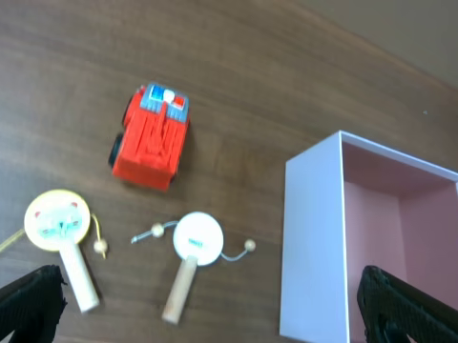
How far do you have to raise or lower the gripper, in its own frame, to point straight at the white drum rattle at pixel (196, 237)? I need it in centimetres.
down by 11.5
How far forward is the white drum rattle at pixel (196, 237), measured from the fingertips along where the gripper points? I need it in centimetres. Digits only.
16.7
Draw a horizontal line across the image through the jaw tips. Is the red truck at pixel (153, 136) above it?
yes
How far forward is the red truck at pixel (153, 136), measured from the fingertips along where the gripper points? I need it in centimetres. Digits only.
16.2
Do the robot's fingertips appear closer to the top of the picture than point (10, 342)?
yes
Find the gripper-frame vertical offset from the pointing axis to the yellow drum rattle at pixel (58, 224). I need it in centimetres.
down by 7.9
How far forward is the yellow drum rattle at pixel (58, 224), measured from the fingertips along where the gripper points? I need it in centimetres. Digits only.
13.9
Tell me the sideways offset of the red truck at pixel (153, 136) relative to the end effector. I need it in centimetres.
left by 4.7
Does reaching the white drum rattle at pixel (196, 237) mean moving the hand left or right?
left
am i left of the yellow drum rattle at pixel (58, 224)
no
